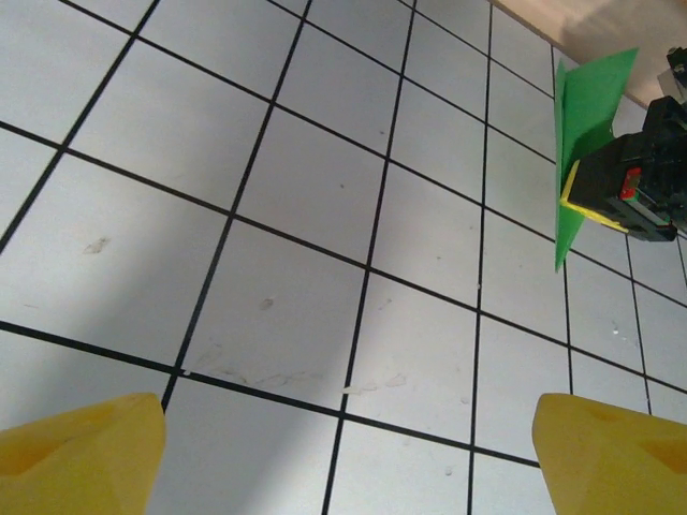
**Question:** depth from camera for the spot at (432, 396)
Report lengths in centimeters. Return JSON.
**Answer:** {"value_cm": 28.6}

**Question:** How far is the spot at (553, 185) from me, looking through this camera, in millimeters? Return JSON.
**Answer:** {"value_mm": 432}

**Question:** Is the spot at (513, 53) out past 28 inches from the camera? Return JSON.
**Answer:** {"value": false}

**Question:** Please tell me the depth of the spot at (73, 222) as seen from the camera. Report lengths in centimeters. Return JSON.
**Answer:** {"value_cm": 22.6}

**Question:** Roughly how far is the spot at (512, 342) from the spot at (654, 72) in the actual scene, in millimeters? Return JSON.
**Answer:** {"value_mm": 494}

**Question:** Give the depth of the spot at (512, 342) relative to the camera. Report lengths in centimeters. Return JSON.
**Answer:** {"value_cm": 33.4}

